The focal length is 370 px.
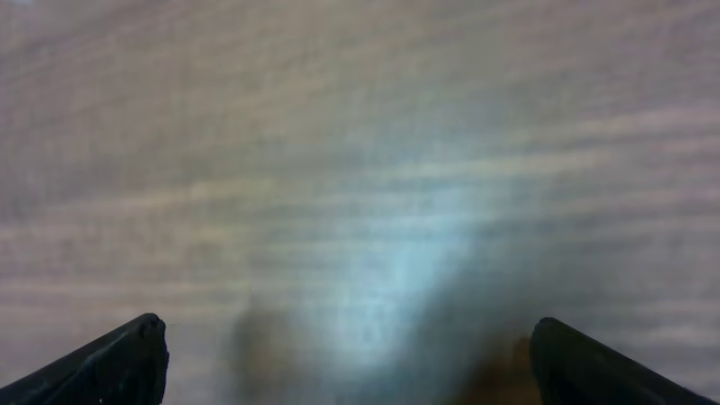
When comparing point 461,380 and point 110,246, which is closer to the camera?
point 461,380

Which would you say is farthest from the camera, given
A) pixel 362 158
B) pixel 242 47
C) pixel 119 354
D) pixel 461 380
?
pixel 242 47

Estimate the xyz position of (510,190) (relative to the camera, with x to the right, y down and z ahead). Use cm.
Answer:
(5.2, -0.3, 12.2)

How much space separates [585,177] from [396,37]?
88 millimetres

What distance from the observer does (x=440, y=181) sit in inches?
5.05

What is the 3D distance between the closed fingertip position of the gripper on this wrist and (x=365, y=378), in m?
0.03

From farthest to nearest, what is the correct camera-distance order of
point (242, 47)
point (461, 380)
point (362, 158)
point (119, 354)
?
point (242, 47) → point (362, 158) → point (461, 380) → point (119, 354)

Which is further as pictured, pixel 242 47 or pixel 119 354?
pixel 242 47

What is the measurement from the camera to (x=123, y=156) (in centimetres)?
16.0

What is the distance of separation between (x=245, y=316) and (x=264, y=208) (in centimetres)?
4.0

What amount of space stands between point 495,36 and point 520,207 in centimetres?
6.8

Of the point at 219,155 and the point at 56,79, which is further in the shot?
the point at 56,79

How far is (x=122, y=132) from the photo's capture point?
16.5cm

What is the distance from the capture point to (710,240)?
0.11 meters

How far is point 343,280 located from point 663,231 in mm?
101

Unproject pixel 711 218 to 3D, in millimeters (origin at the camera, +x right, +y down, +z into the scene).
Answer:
(106, 5, 108)

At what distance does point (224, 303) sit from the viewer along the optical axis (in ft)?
0.43

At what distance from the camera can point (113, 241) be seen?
149 millimetres

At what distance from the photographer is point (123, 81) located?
173 millimetres

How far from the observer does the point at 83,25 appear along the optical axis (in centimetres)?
19.0

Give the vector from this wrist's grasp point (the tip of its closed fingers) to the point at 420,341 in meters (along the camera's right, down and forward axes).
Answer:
(0.020, 0.010, 0.021)

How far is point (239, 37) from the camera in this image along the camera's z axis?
0.542 feet

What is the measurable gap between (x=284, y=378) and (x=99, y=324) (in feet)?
0.26

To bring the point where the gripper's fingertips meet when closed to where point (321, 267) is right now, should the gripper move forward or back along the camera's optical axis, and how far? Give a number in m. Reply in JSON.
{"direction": "forward", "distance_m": 0.034}

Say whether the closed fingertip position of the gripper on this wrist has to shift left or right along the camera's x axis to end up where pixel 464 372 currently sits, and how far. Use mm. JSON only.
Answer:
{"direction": "right", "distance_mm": 33}

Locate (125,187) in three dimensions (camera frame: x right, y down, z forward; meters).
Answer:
(-0.099, -0.006, 0.156)

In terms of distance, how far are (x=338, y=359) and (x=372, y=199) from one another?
55 millimetres
